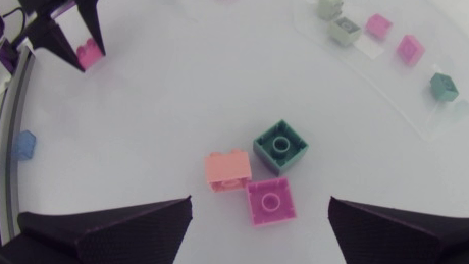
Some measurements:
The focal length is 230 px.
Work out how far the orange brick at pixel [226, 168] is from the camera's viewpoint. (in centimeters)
Approximately 16.0 cm.

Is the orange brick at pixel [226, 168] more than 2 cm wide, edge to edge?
yes

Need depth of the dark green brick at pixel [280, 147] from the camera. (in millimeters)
Maybe 189 mm.

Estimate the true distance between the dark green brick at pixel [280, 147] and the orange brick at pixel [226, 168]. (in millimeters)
Looks like 51 mm.

